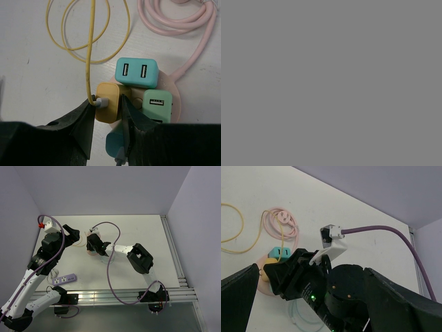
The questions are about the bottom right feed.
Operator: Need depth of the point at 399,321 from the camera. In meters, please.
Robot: around 0.085 meters
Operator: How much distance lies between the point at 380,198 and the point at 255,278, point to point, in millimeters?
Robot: around 726 millimeters
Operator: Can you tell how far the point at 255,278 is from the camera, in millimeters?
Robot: around 141 millimeters
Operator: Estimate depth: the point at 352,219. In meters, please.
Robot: around 0.731 meters
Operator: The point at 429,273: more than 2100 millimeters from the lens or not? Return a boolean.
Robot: false
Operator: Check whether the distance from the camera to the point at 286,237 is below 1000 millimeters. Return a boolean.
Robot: true
